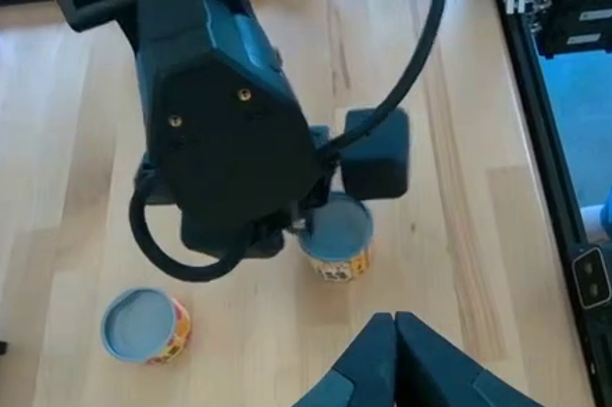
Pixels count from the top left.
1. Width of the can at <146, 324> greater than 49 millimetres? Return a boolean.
true
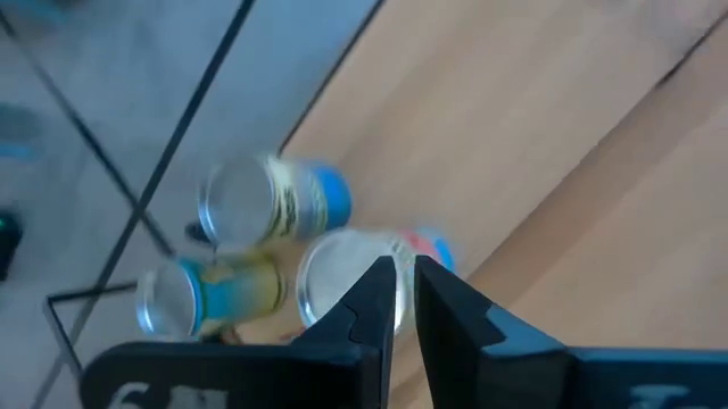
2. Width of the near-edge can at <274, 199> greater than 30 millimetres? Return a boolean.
true
